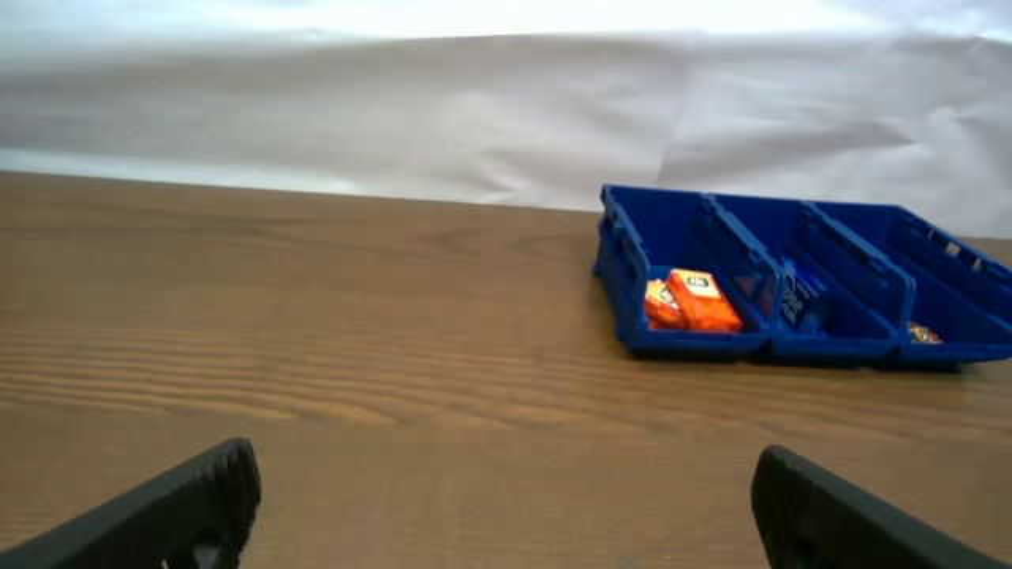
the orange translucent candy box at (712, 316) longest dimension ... 5.3 cm
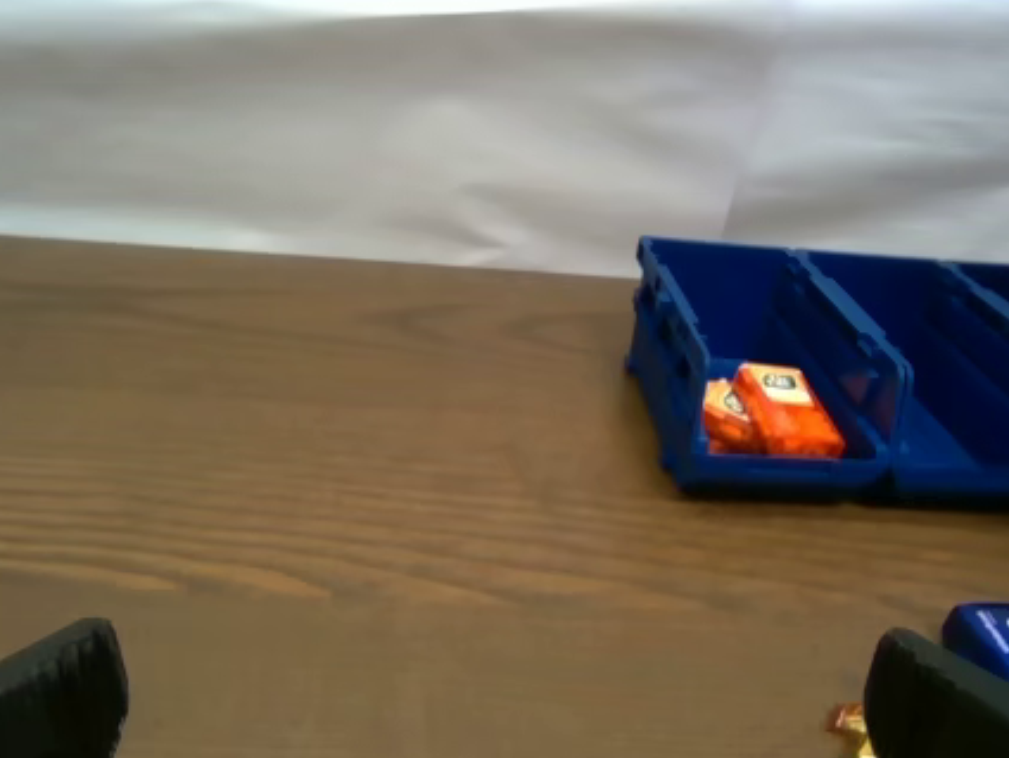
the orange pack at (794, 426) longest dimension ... 5.6 cm
